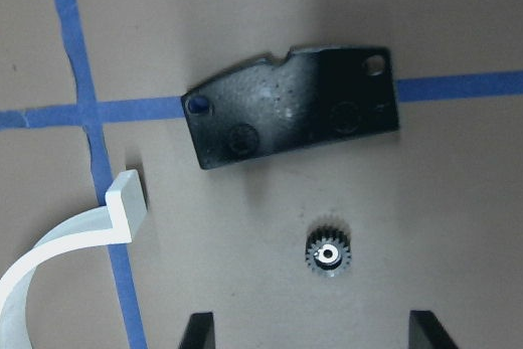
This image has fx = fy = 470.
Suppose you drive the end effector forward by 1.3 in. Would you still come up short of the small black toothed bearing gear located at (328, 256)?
yes
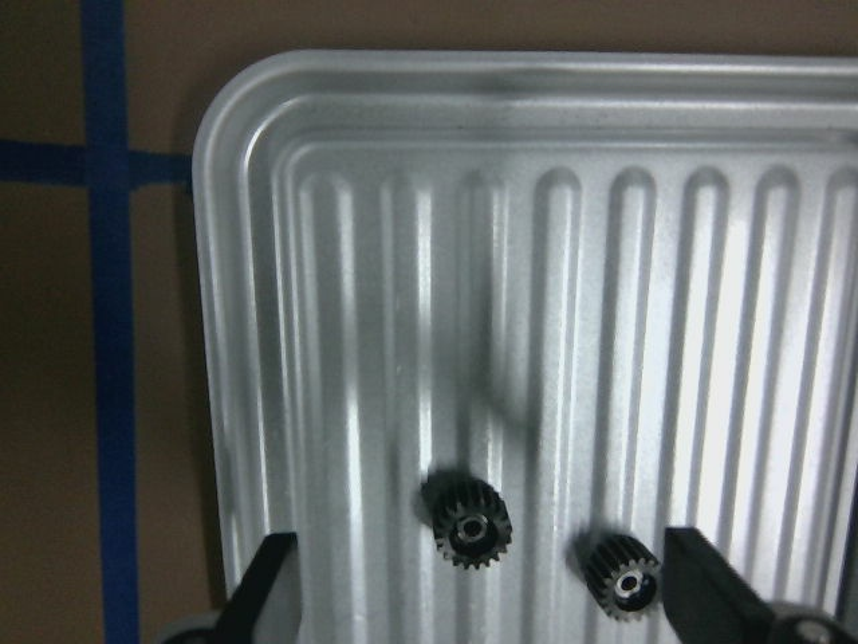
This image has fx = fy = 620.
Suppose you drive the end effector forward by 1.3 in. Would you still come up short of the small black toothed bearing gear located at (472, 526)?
no
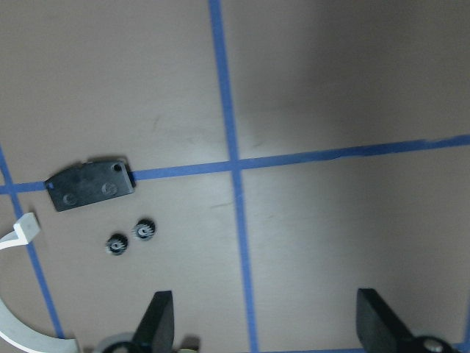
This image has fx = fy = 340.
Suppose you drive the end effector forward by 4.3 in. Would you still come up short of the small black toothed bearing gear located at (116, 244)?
yes
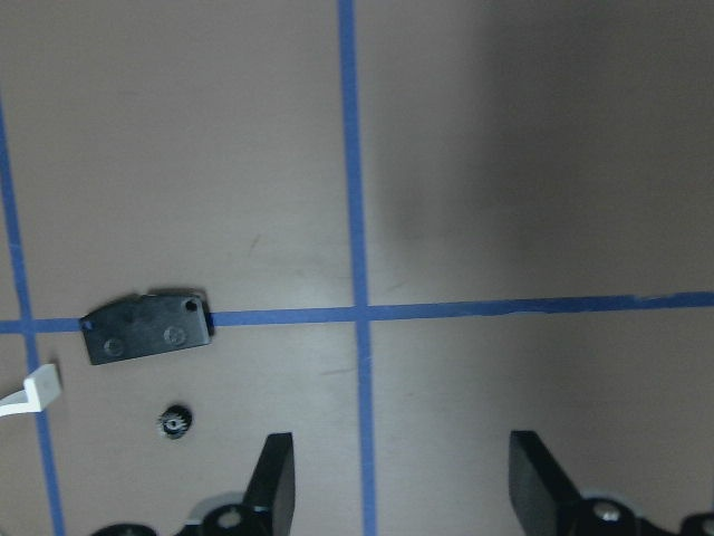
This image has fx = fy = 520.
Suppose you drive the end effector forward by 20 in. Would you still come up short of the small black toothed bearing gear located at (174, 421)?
no
